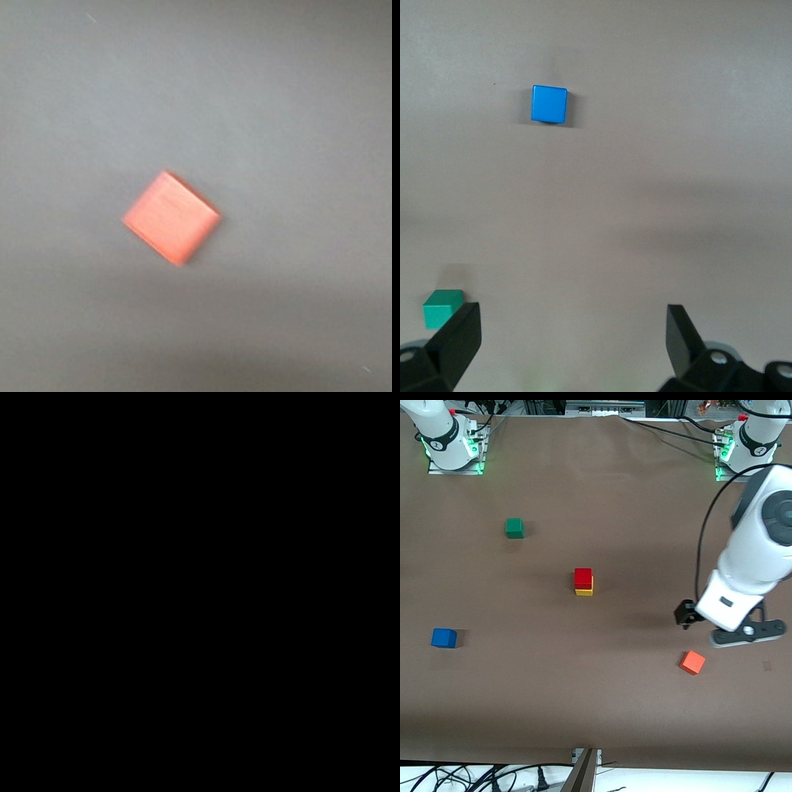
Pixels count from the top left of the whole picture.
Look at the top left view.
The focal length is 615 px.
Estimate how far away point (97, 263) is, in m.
0.487
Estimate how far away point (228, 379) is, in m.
0.491
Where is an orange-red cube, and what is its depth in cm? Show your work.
Location: (172, 217)
Opposite edges: (150, 245), (194, 192)
Size in pixels = √((194 - 150)² + (245 - 192)²) = 69 px
Physical size ≈ 5.0 cm
Depth = focal length × physical size / size in pixels = 615 × 5.0 / 69 = 44.6 cm
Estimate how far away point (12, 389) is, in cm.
48.5
